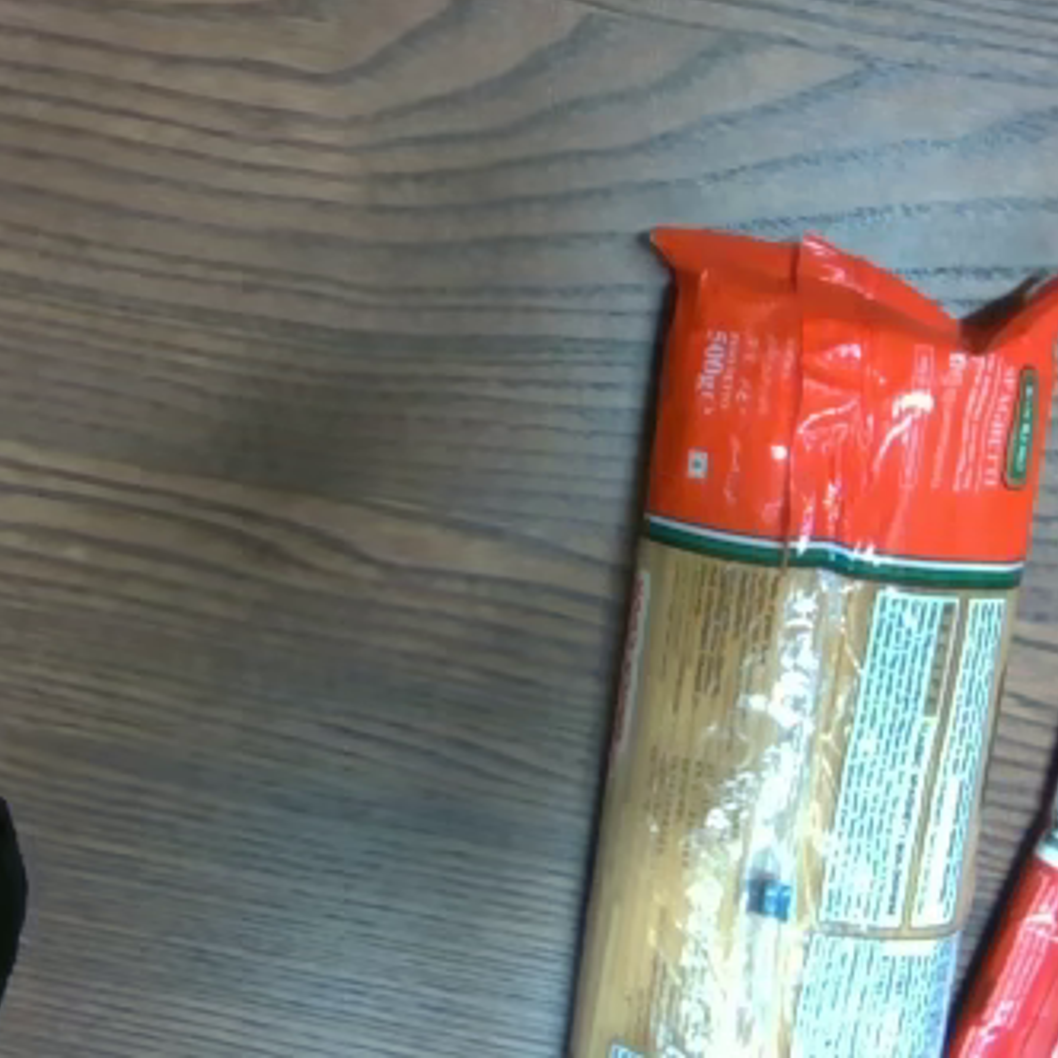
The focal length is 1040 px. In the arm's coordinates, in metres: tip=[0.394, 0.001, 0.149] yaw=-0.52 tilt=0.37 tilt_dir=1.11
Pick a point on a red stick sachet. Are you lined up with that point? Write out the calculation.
Red stick sachet: at (1040, 983)
Going straight down, the gripper lands at: (565, 570)
Gap right in the picture ~ 0.115 m
Gap up in the picture ~ -0.099 m
Picture right, in the arm's axes = (cos(yaw), sin(yaw)) = (cos(-0.52), sin(-0.52)) = (0.868, -0.497)
Picture up, in the arm's axes = (-sin(yaw), cos(yaw)) = (0.497, 0.868)
Move = gap right * picture right + gap up * picture up = 0.115 * (0.868, -0.497) + (-0.099) * (0.497, 0.868) = (0.051, -0.143) m
New position = tip + move = (0.394, 0.001) + (0.051, -0.143) = (0.445, -0.142) m
Length of the move = sqrt(0.051**2 + (-0.143)**2) = 0.152 m
Lined up (within 0.02 m)? 0.152 >= 0.02, so no
